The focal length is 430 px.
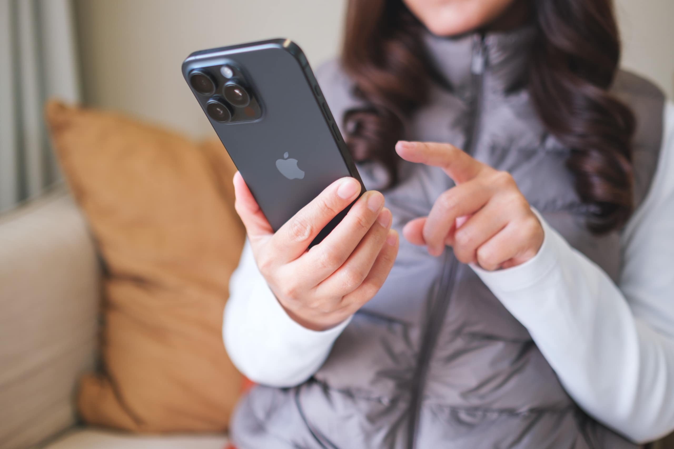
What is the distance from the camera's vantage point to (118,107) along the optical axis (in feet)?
4.28

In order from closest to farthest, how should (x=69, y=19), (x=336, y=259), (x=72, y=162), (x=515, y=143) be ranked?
(x=336, y=259)
(x=515, y=143)
(x=72, y=162)
(x=69, y=19)

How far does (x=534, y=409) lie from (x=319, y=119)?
1.46 ft

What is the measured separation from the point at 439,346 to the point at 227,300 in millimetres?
512

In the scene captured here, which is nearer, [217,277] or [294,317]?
[294,317]

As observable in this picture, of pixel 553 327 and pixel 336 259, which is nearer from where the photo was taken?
pixel 336 259

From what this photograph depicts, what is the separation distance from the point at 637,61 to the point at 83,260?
1.30 m

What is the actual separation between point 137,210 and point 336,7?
728mm

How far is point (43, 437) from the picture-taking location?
0.77m

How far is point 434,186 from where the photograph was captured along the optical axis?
0.60m

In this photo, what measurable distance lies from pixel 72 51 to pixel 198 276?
2.34ft

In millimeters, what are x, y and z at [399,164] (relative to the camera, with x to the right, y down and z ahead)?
(91, -87, 631)

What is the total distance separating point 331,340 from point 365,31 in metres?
0.51

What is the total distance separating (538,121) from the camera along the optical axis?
25.0 inches

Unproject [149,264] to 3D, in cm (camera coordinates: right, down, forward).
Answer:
(-39, 8, 90)

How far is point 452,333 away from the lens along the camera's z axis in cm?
56

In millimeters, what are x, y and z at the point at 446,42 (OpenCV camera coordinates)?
(162, -270, 646)

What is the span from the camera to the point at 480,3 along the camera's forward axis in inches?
24.4

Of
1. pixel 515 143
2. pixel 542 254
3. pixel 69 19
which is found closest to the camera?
pixel 542 254

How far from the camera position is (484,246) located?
464 millimetres

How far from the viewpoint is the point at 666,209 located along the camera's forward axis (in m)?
0.62

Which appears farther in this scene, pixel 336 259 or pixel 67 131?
pixel 67 131

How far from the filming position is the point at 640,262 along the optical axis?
0.62m
